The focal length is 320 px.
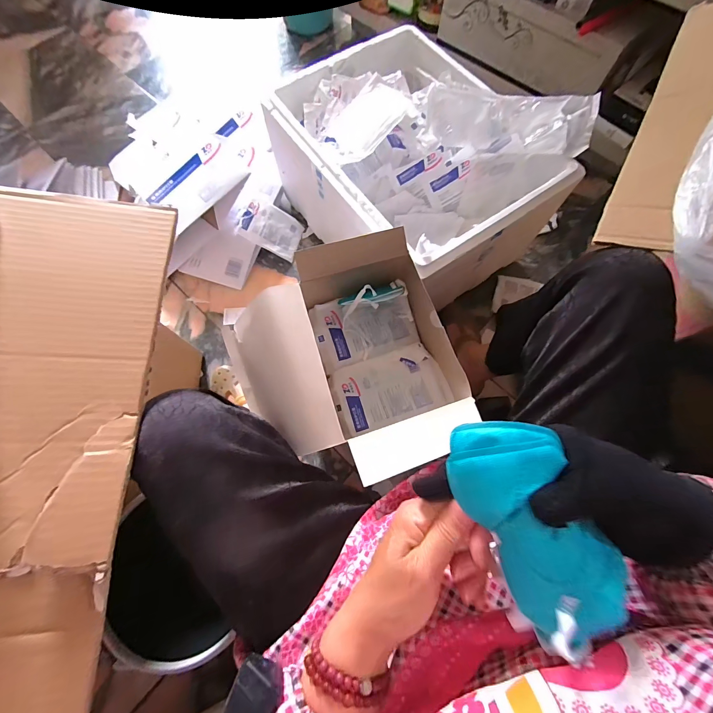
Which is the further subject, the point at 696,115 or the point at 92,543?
the point at 696,115

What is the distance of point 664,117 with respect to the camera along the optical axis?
40.7cm

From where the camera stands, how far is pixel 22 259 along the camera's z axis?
1.046 ft

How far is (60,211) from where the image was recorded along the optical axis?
355mm

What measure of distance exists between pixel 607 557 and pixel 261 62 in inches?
65.08

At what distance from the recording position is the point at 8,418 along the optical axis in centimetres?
27.4

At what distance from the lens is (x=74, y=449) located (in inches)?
11.06

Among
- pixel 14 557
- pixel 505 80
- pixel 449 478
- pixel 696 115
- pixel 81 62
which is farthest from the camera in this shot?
pixel 81 62

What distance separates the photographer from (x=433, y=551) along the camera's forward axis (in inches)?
8.56

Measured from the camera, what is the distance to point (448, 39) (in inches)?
39.47

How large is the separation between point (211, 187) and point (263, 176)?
0.169m

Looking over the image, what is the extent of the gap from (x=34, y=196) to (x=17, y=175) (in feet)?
3.114

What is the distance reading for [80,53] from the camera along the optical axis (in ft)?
3.886

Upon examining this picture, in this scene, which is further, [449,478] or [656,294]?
[656,294]

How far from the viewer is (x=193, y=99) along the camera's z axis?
1080 millimetres

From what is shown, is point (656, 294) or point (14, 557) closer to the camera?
point (14, 557)

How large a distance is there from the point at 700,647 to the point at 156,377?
0.744 meters

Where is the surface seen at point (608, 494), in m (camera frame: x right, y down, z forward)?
(0.148, 0.081, 0.189)

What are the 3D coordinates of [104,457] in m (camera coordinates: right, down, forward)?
(-0.218, 0.087, 0.279)

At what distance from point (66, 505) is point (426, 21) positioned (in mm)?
1523

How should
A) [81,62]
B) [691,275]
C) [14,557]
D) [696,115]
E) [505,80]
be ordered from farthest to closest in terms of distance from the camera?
[81,62] → [505,80] → [696,115] → [691,275] → [14,557]

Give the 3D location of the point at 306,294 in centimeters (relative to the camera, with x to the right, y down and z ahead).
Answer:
(-7.9, -9.9, 51.6)

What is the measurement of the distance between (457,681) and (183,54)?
184.2cm
